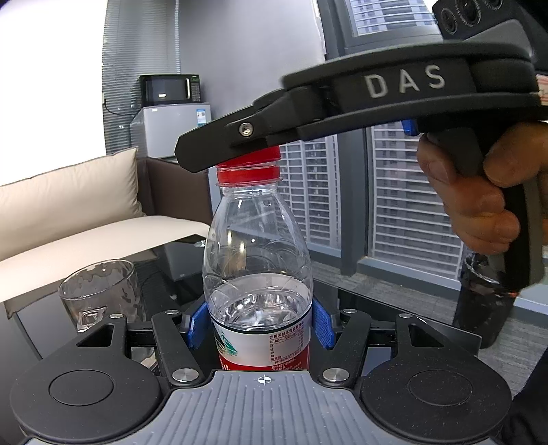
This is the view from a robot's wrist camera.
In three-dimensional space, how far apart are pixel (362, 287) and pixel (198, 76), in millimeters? 1780 millimeters.
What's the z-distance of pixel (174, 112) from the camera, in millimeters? 1441 millimeters.
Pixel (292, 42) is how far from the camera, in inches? 40.0 inches.
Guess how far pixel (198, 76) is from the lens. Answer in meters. 1.570 meters.
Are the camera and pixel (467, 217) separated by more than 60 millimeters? Yes.
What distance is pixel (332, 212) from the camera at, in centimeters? 130.3 centimeters.
